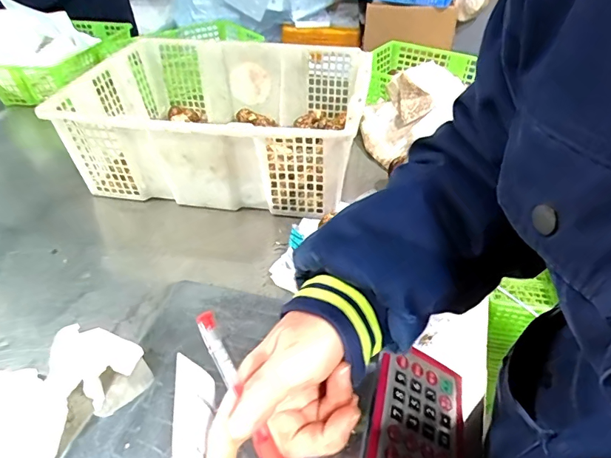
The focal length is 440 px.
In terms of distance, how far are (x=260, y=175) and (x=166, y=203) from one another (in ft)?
0.604

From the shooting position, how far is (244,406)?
23.7 cm

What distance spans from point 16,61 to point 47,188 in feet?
1.879

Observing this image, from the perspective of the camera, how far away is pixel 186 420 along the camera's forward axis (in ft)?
0.855

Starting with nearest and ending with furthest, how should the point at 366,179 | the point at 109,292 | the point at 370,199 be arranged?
the point at 370,199
the point at 109,292
the point at 366,179

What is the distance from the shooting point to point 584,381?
0.301 meters

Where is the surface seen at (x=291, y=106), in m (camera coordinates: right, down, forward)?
(-0.029, -0.243, 0.867)

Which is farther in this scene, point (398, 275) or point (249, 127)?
point (249, 127)

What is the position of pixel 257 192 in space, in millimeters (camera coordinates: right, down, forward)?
(-74, -57, 674)

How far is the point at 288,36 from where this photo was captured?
1.854 meters

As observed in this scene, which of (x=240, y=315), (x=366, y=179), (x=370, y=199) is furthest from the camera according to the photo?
(x=366, y=179)

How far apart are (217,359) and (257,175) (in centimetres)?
42.9

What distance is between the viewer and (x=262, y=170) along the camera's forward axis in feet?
2.087

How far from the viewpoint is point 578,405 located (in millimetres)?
294

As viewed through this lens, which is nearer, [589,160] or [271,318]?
[589,160]

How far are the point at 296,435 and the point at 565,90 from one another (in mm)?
227

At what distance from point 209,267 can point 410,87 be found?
1.666 ft

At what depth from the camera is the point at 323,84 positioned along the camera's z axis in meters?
0.846

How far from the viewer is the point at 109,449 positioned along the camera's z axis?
331 mm

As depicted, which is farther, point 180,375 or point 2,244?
point 2,244

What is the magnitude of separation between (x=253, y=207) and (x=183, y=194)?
114mm

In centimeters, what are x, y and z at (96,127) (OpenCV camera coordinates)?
(-29.9, -14.5, 62.4)

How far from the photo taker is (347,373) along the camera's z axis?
272 millimetres
